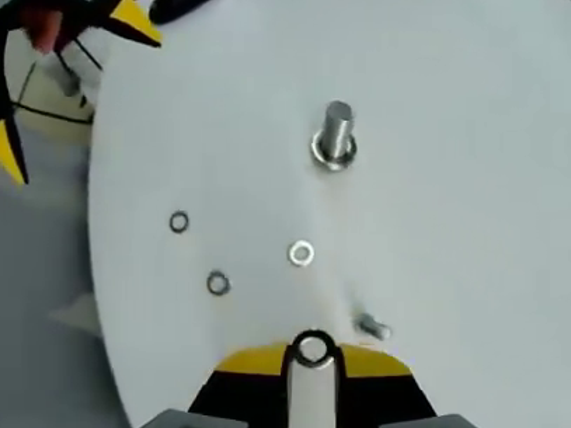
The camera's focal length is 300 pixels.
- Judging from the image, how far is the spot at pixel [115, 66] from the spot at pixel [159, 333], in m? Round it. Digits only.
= 0.31
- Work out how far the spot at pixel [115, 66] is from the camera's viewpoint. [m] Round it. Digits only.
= 0.30
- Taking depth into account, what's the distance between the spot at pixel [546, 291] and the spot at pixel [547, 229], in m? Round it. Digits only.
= 0.06
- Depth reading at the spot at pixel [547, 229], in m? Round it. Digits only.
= 0.21
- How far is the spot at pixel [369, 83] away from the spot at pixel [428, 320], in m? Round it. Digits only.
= 0.22
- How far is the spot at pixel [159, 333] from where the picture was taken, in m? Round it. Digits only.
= 0.21
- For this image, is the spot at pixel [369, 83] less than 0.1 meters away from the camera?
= no
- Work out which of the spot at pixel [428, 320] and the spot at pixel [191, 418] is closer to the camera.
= spot at pixel [191, 418]
